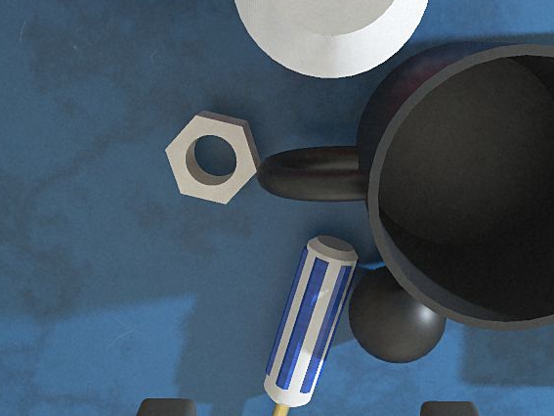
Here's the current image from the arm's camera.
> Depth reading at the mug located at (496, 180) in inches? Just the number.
9.9
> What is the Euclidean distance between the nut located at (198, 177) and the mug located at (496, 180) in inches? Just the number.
4.8
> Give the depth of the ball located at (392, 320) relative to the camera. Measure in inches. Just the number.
9.2
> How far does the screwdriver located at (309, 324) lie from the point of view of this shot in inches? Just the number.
10.0
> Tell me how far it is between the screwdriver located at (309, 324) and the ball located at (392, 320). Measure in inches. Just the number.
1.5
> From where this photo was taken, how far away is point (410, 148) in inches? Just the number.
9.8
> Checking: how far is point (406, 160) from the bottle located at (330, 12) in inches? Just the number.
5.3
